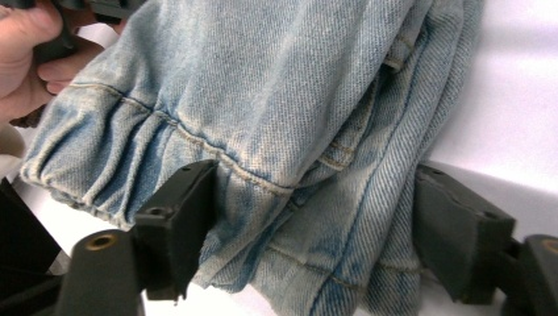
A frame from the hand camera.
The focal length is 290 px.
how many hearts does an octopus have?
Three hearts
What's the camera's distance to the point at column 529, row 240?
61 mm
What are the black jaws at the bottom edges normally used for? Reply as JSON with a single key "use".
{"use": "gripping and holding objects"}
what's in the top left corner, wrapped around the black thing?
That's a person's hand.
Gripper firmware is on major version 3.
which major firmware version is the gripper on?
The gripper is on major firmware version 3.
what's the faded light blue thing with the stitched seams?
It's a folded or bunched-up denim garment.
